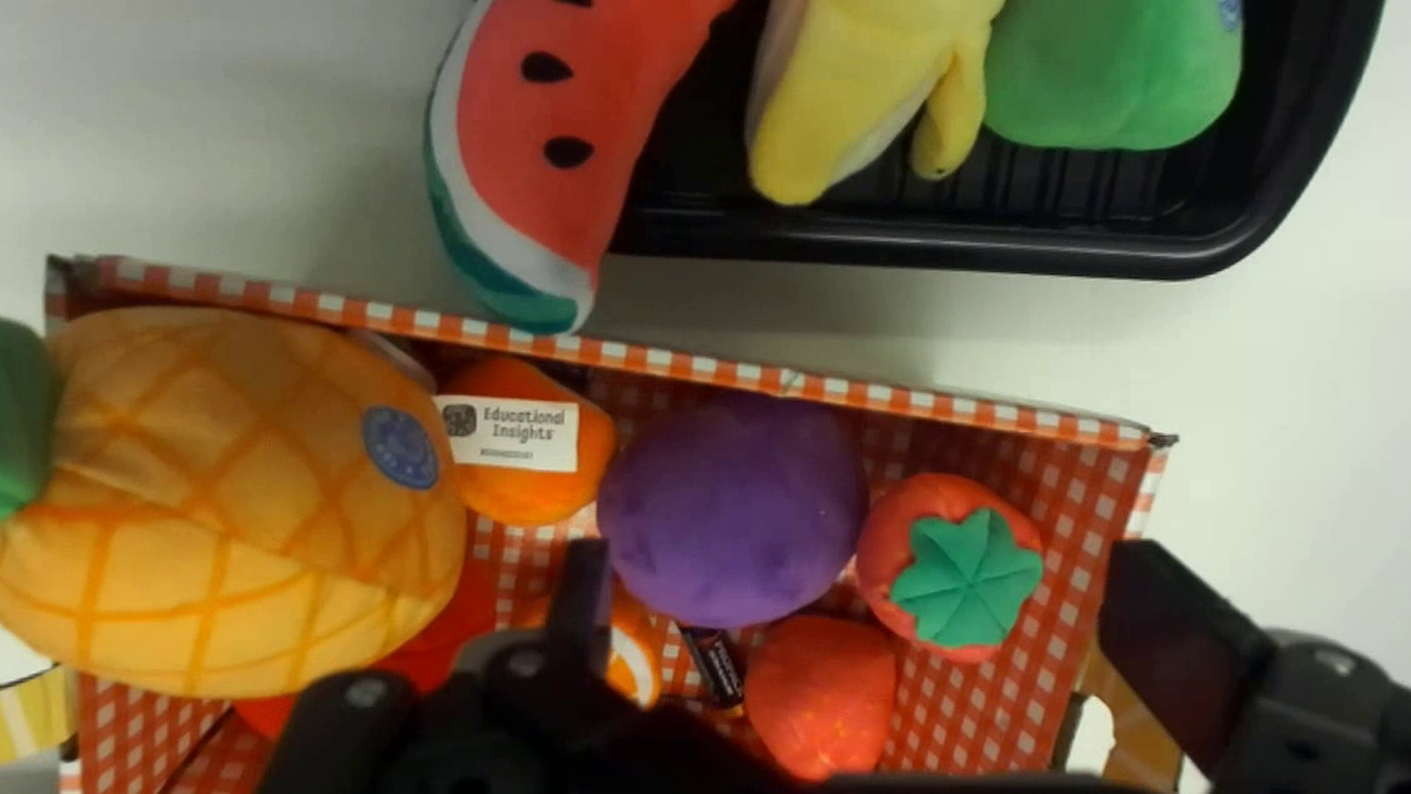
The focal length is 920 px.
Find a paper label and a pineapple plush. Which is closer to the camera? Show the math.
Paper label: at (506, 432), depth ~ 24.5 cm
Pineapple plush: at (179, 466), depth ~ 16.0 cm
Depths: 16.0 < 24.5
Closer: pineapple plush
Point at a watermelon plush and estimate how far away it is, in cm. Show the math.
Location: (562, 70)
Endpoints: (437, 78), (632, 167)
Size in the image = sqrt((632 - 437)**2 + (167 - 78)**2) = 214 px
True size ~ 4.6 cm
Depth = focal length * true size / size in the image = 920 * 4.6 / 214 = 19.8 cm
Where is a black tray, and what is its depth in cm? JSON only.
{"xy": [1161, 214], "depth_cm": 29.4}
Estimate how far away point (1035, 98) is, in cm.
24.2
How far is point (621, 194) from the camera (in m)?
0.199
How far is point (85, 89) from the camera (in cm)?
26.8
